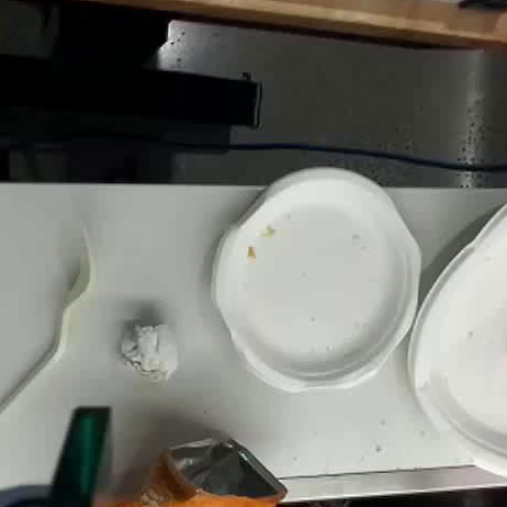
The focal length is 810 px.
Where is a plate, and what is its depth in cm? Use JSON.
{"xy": [316, 271], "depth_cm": 55.0}
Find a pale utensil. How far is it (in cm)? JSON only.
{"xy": [87, 268], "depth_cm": 51.5}
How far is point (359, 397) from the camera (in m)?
0.57
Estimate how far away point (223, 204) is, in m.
0.53
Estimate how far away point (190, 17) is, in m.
0.60
